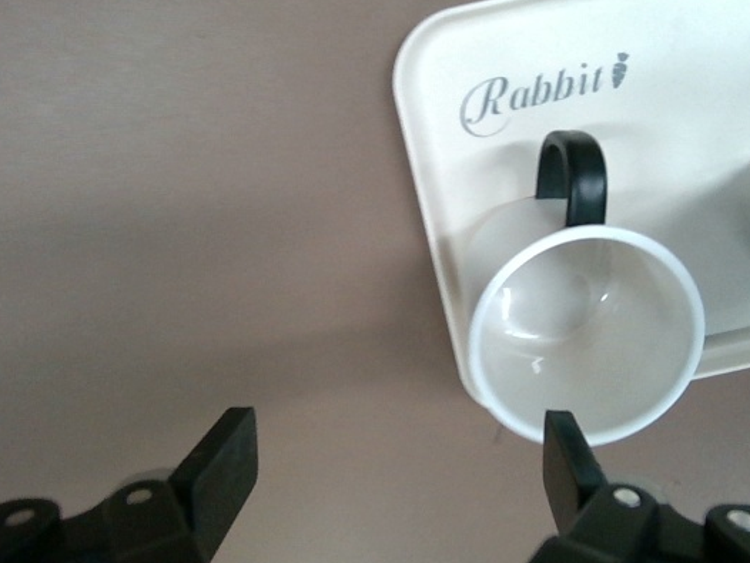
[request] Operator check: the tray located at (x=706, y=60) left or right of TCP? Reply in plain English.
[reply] Right, as far as I can tell.
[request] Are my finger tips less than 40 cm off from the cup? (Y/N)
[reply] Y.
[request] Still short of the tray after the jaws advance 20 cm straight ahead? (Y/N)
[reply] N.
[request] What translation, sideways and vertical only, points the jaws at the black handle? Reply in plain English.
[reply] I'd say 6 cm to the right and 8 cm up.
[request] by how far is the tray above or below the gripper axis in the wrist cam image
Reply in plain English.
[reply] 14 cm up in the tool frame.
